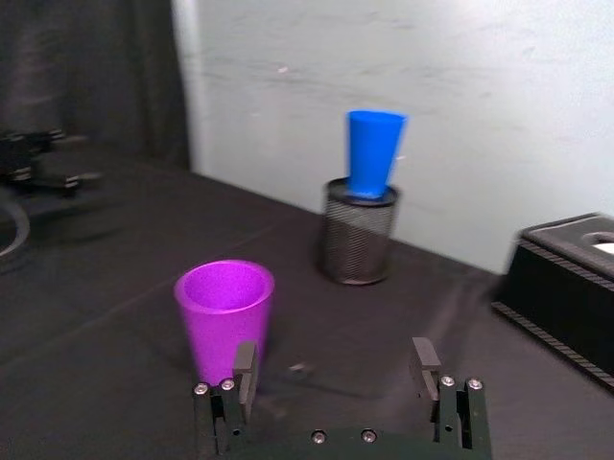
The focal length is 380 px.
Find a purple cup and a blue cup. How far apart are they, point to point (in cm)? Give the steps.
Purple cup: at (224, 316), depth: about 23.6 cm
Blue cup: at (373, 153), depth: about 38.4 cm
Difference across the image: about 17.8 cm
Depth difference = 38.4 - 23.6 = 14.8 cm
Distance = sqrt(difference across the image^2 + depth difference^2) = sqrt(17.8^2 + 14.8^2) = 23.1 cm
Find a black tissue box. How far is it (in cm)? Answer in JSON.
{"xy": [566, 287], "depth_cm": 31.8}
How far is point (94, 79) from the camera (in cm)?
82.1
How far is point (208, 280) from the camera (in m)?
0.288
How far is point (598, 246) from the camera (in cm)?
32.8
